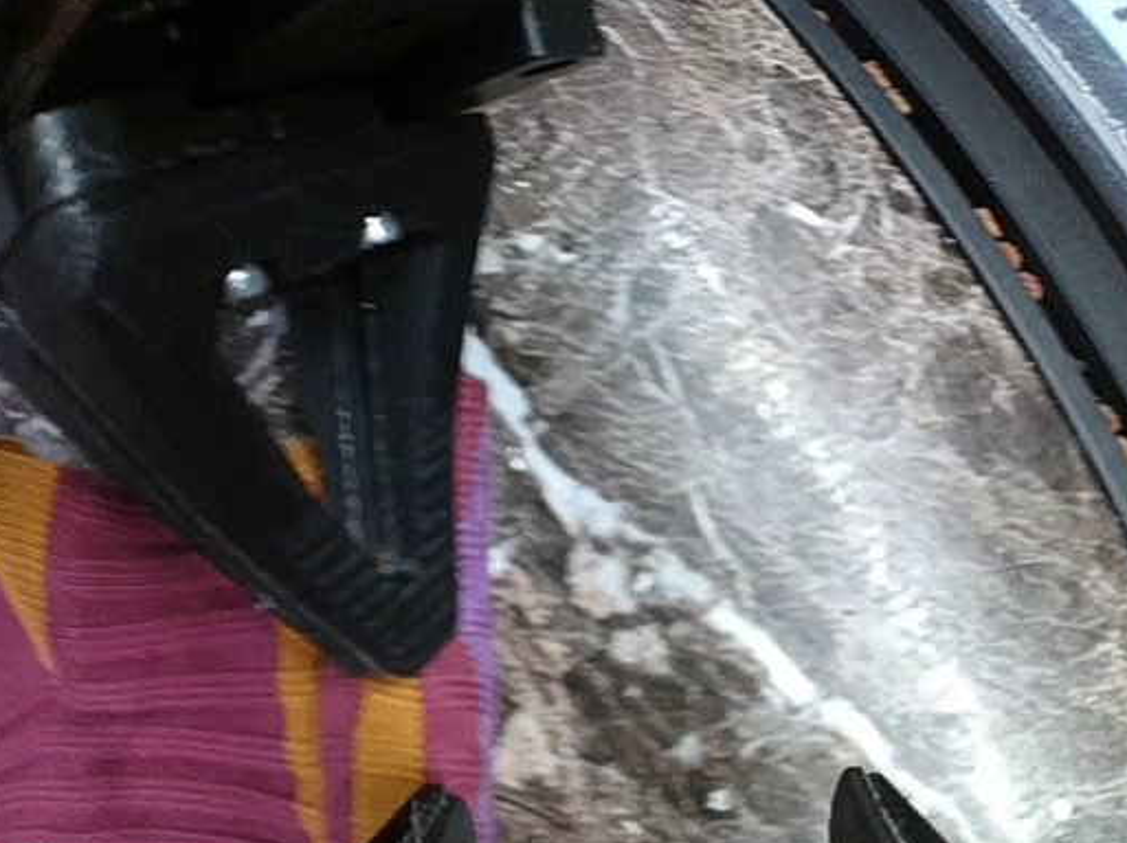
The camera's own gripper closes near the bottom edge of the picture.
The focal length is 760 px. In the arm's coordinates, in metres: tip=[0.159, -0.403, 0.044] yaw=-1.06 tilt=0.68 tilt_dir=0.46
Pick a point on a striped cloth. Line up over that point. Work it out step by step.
Striped cloth: at (139, 712)
Where the gripper would land: (646, 773)
Gap right in the image ~ -0.097 m
Gap up in the image ~ 0.006 m
Image right, in the arm's axes = (cos(yaw), sin(yaw)) = (cos(-1.06), sin(-1.06)) = (0.489, -0.872)
Image up, in the arm's axes = (-sin(yaw), cos(yaw)) = (0.872, 0.489)
Move = gap right * image right + gap up * image up = -0.097 * (0.489, -0.872) + 0.006 * (0.872, 0.489) = (-0.042, 0.088) m
Target = tip + move = (0.159, -0.403) + (-0.042, 0.088) = (0.117, -0.315) m
Length of the move = sqrt((-0.042)**2 + 0.088**2) = 0.098 m
Lined up before the move (within 0.02 m)? 0.098 >= 0.02, so no
